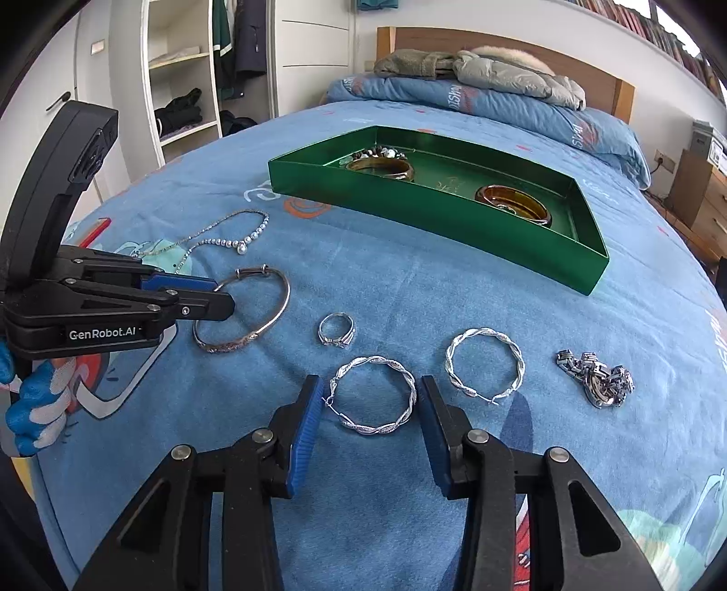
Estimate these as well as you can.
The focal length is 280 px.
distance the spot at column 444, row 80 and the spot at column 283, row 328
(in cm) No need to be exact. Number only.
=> 131
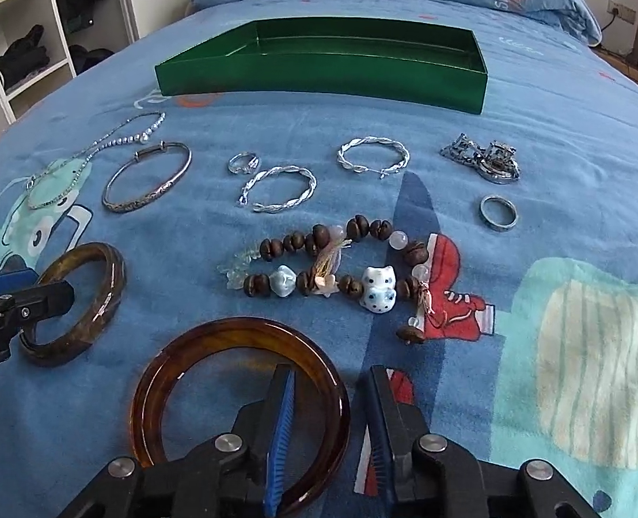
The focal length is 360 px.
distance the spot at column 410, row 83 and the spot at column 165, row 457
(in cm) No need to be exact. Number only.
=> 27
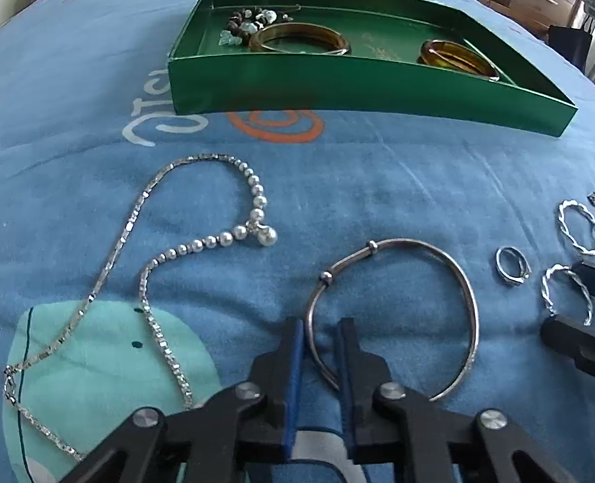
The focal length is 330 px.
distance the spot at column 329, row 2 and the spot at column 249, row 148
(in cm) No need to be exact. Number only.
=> 26
